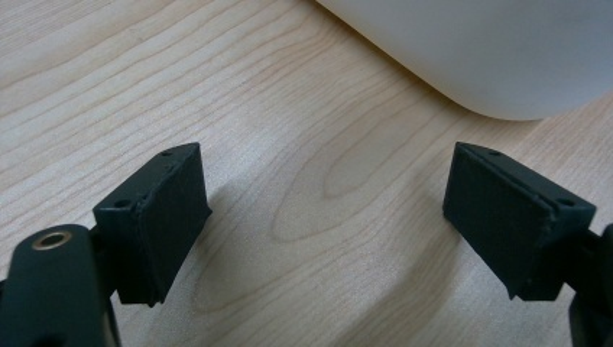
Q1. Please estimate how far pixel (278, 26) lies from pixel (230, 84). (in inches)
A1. 1.5

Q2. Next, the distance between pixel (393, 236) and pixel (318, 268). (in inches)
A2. 1.1

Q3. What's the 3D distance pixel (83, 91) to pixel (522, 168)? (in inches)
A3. 6.0

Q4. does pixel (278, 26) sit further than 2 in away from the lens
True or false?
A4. true

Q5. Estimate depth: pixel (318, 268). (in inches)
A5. 4.0

